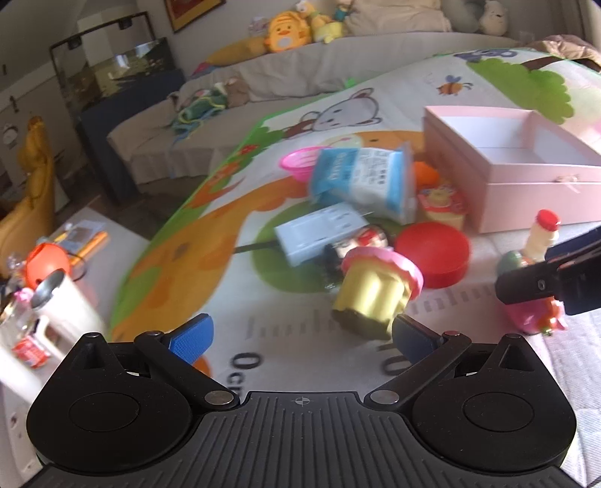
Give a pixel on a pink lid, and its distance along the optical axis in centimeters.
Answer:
[383,255], 15.9 centimeters

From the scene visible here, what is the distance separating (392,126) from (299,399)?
56.3 cm

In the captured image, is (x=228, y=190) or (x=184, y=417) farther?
(x=228, y=190)

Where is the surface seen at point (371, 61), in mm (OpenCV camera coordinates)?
(314, -826, 1021)

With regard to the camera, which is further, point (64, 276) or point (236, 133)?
point (236, 133)

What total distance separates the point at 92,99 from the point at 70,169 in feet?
6.19

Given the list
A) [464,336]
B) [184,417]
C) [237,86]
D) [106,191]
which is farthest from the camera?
[106,191]

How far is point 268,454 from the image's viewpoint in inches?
1.68

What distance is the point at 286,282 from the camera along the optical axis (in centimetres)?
23.6

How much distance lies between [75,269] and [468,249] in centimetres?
86.3

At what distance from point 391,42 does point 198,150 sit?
0.97 m

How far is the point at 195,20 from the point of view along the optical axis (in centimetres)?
153.3

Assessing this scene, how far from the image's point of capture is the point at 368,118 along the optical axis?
0.59 metres

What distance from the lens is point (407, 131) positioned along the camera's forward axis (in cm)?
44.5

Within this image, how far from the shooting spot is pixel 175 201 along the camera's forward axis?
51.47 inches

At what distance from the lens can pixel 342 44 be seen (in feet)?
3.43

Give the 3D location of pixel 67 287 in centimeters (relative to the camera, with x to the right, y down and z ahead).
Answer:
(-35.6, 6.1, 31.4)

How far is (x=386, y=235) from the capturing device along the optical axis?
0.719 feet
